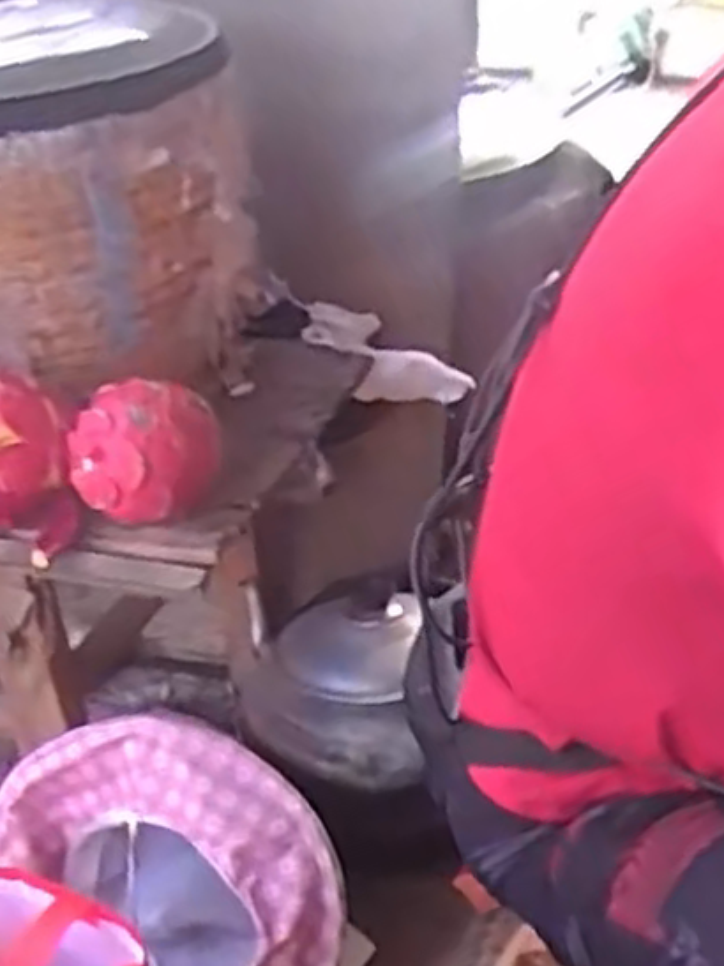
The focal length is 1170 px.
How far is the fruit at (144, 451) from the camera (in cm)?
77.7
